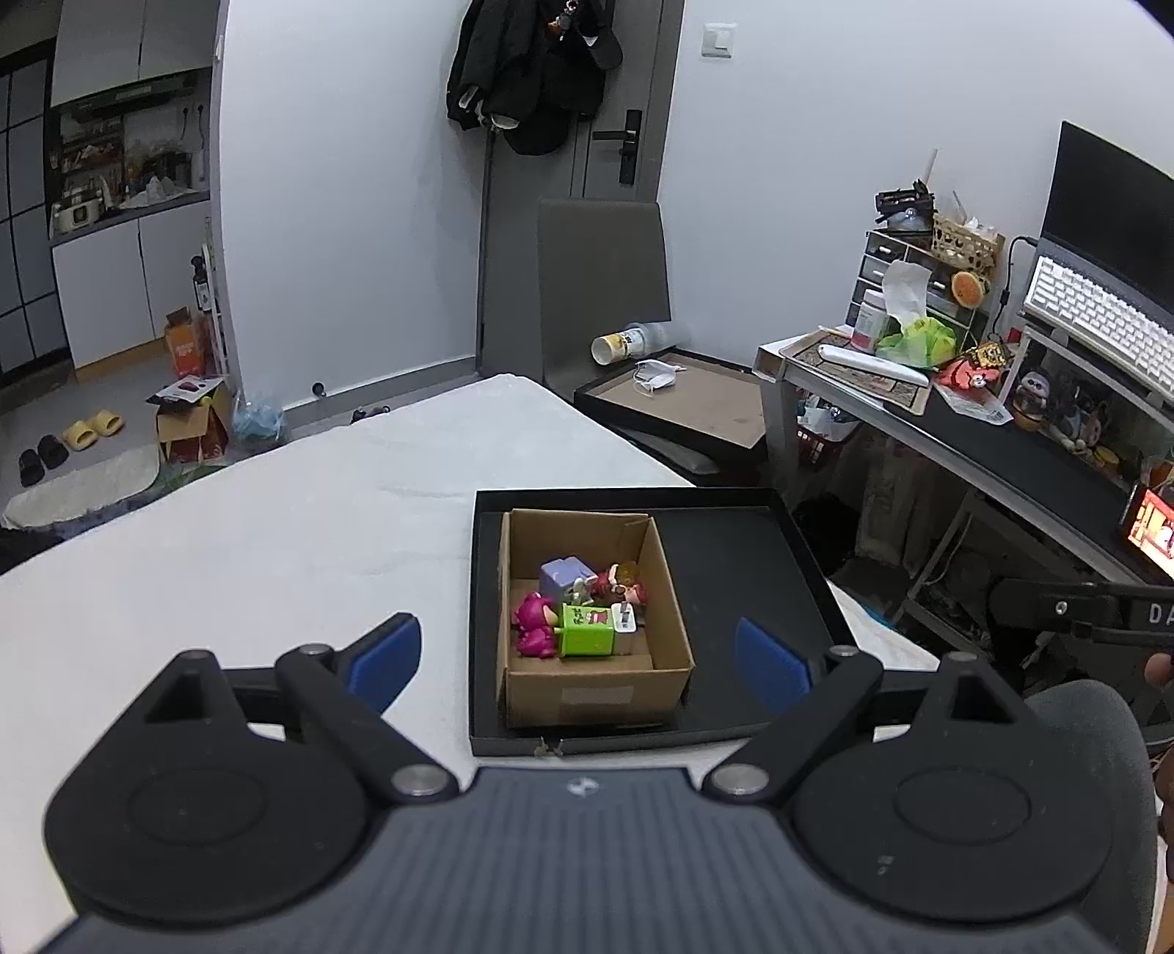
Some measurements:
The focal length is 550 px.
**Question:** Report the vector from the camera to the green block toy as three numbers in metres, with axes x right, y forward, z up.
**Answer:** (0.005, 0.481, -0.130)

